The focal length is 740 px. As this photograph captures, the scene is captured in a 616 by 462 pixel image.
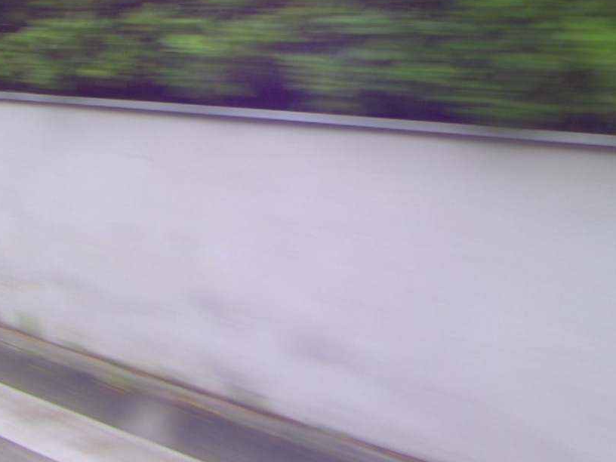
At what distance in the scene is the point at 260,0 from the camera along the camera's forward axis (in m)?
4.31

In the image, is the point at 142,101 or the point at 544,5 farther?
the point at 142,101

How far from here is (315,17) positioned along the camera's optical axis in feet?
13.4

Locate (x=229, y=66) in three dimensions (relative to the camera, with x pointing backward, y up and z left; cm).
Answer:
(-446, 96, 48)

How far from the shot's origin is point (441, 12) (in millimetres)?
3668

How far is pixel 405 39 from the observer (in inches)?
149

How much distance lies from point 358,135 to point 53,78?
2.41m

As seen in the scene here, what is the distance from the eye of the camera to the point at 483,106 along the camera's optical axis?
3.67 m

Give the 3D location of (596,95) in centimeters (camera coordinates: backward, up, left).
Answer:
(-350, 61, -136)

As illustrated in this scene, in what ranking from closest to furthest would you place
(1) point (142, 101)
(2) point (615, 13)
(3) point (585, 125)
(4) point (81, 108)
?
(2) point (615, 13), (3) point (585, 125), (4) point (81, 108), (1) point (142, 101)

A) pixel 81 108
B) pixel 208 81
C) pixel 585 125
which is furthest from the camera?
pixel 81 108

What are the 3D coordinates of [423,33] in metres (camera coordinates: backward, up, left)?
(-4.29, 1.11, -0.67)

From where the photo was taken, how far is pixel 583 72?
3.45m

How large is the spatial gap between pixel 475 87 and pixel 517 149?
353 mm

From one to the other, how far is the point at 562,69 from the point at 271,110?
6.81 feet

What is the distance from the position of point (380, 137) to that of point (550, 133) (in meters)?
0.87

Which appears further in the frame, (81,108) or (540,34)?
(81,108)

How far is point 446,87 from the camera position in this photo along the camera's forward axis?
3728mm

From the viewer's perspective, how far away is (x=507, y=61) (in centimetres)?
355

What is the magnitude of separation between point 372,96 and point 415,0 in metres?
0.60

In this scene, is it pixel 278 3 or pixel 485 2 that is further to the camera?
pixel 278 3

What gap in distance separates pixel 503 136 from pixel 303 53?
4.26ft

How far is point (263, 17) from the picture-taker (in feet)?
14.7
